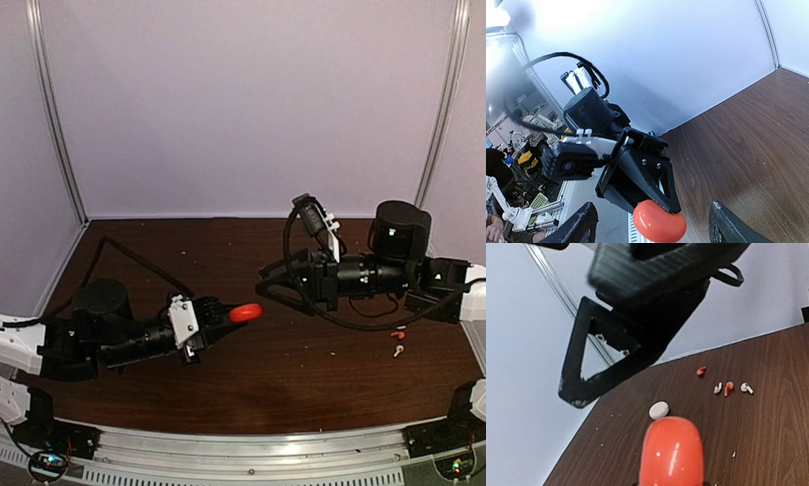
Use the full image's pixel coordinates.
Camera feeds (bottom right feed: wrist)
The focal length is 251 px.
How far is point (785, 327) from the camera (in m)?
0.667
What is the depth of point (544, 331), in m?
0.758
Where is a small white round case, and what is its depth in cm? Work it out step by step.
Pixel: (658, 410)
Opposite edges: (649, 415), (668, 405)
Apparent size = sqrt((668 - 649)**2 + (415 - 405)**2) = 21 px
True size ~ 5.1 cm
Depth = focal length * true size / apparent size = 251 * 5.1 / 21 = 61.0 cm
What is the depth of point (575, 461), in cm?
60.0
